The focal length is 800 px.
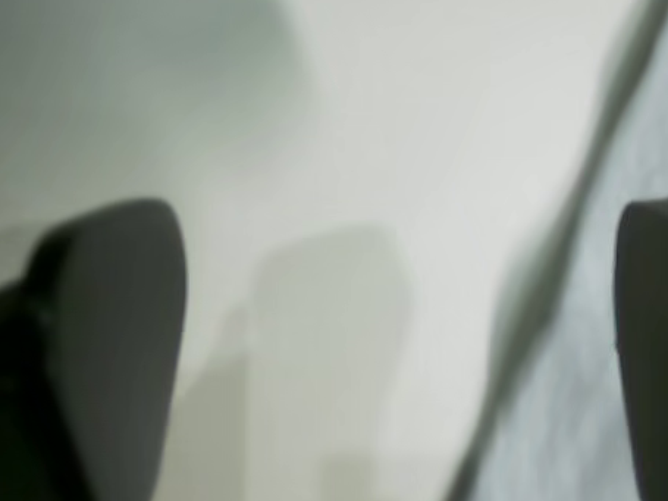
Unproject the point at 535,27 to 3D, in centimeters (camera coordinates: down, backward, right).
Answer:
(-5.5, -19.2, 5.0)

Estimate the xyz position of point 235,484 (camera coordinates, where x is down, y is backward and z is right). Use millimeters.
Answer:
(56, -193, -23)

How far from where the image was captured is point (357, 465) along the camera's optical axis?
0.631 feet

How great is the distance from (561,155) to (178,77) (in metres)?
0.094

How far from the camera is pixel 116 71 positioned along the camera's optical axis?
194 millimetres

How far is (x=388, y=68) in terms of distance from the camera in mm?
192

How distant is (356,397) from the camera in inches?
7.58

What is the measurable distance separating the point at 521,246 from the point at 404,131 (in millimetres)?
40

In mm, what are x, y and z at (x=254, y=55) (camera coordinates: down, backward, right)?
(-46, -193, -18)

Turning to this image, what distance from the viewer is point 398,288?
0.192m

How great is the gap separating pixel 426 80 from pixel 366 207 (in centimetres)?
3.4

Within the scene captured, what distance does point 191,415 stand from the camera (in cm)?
19.3

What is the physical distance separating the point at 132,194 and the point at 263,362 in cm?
5.0

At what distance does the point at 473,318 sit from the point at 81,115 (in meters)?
0.104

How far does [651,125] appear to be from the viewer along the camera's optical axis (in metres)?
0.191

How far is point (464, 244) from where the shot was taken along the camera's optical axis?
19.2 cm

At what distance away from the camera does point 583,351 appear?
0.627 ft
